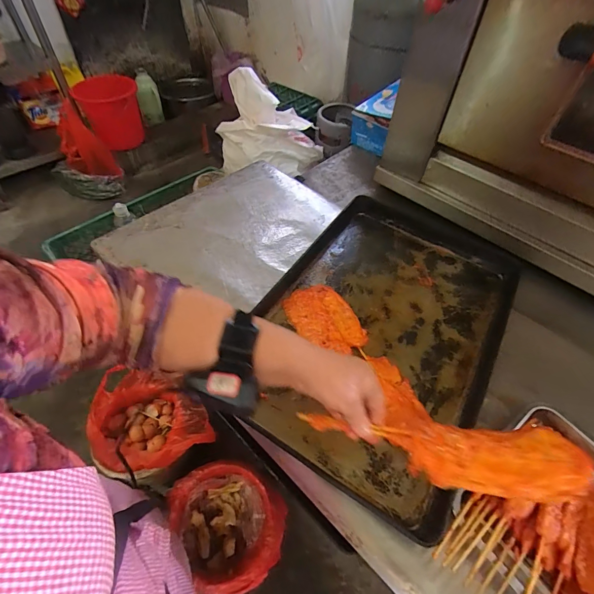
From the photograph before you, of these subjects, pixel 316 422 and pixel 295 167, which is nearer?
pixel 316 422

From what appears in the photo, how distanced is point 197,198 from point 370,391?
734 mm

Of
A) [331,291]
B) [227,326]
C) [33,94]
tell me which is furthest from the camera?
[33,94]

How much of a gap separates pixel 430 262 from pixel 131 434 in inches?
37.85

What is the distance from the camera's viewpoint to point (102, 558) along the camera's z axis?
21.4cm

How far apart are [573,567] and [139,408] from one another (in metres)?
1.064

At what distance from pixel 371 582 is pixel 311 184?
1.185 m

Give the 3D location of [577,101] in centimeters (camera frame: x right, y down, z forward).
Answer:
(49.7, -34.7, 60.5)

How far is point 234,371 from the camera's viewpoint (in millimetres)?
330

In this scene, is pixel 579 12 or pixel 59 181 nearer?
pixel 579 12

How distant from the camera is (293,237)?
2.726ft

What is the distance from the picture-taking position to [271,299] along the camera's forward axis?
640 mm

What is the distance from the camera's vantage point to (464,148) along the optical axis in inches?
32.02

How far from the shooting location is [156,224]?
0.818 meters

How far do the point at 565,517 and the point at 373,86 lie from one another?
1.506 m

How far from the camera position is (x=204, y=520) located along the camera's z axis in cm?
91.3

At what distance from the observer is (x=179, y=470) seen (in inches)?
43.92

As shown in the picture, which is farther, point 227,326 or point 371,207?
point 371,207

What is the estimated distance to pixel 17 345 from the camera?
0.717 feet

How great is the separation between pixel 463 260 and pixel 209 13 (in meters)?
2.189

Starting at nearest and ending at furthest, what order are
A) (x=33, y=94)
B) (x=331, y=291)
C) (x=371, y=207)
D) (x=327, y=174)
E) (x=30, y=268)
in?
(x=30, y=268) → (x=331, y=291) → (x=371, y=207) → (x=327, y=174) → (x=33, y=94)

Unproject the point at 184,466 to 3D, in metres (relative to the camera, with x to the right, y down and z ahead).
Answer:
(-0.367, 0.554, 1.116)

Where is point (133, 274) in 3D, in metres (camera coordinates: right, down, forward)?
(-0.160, -0.022, 0.335)
